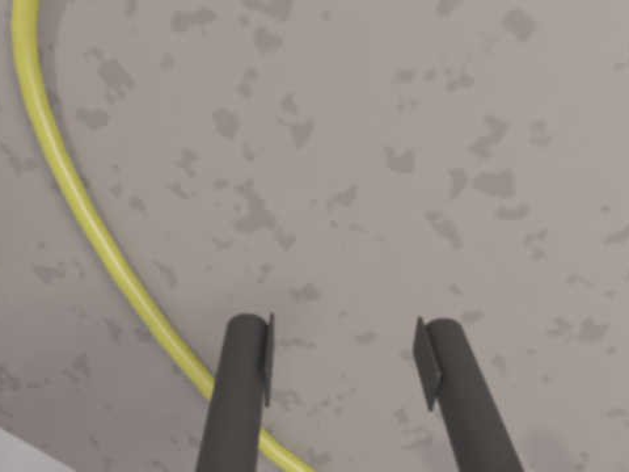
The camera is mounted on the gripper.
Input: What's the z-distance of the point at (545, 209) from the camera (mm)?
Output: Around 140 mm
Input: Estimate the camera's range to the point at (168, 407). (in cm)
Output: Around 19.1 cm
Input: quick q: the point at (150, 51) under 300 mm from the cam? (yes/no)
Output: Yes
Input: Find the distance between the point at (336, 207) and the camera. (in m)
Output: Around 0.150 m
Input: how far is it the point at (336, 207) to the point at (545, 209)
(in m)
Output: Around 0.058 m
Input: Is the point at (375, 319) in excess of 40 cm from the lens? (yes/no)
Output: No
